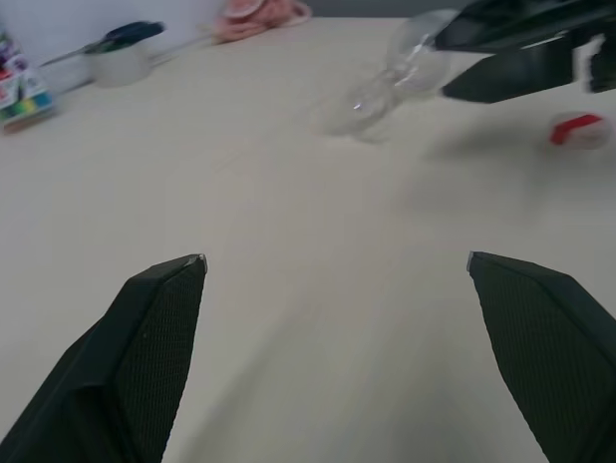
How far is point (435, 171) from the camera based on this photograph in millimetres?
269

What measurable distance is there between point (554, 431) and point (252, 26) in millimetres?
773

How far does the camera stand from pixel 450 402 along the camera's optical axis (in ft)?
0.409

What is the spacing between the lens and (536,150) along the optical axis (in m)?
0.268

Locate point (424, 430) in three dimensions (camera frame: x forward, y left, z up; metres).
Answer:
(0.125, -0.037, -0.064)

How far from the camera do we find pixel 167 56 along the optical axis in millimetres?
682

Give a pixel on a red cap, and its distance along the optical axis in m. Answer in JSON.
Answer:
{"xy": [579, 129], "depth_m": 0.271}

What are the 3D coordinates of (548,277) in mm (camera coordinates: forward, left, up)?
(76, -47, -9)

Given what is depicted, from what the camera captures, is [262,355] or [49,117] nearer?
[262,355]

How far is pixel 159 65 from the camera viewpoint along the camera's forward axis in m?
0.640

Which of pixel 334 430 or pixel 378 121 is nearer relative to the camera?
pixel 334 430

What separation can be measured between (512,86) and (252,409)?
214 mm

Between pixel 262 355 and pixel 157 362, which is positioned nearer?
pixel 157 362

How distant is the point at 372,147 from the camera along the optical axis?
1.011 ft

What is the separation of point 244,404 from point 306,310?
0.052 metres

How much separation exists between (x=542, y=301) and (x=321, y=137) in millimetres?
279

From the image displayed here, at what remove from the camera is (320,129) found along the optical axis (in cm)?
34.6

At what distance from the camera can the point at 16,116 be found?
0.451 metres
